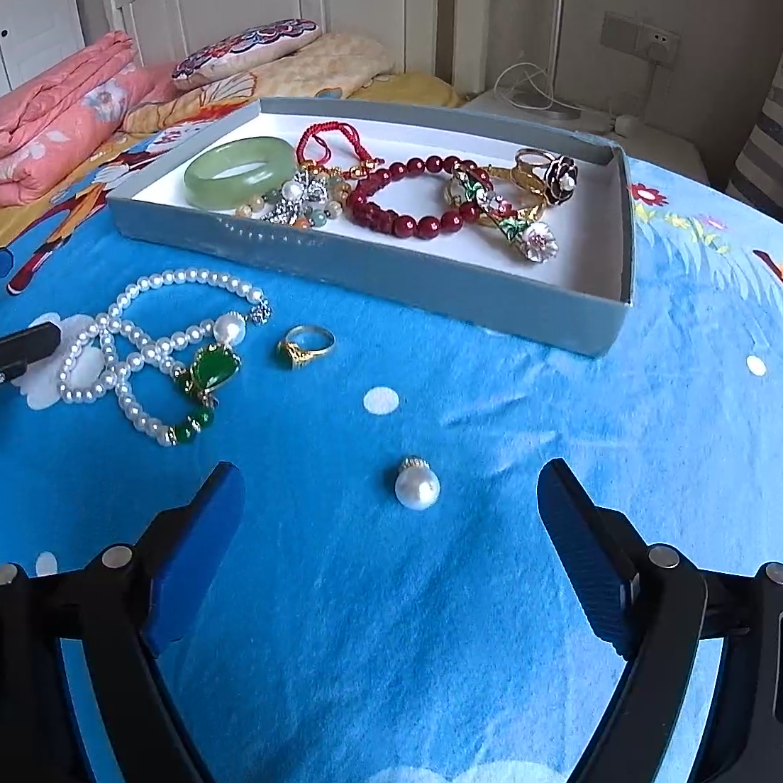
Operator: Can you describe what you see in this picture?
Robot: Your open gripper is over a blue patterned cloth with a pearl necklace, a ring and a single pearl piece on it, in front of a shallow open box of jewelry in what looks like a bedroom.
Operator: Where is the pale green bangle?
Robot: It is in the shallow open box.
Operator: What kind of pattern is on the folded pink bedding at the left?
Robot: Floral
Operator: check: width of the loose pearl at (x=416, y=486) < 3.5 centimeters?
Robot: Yes.
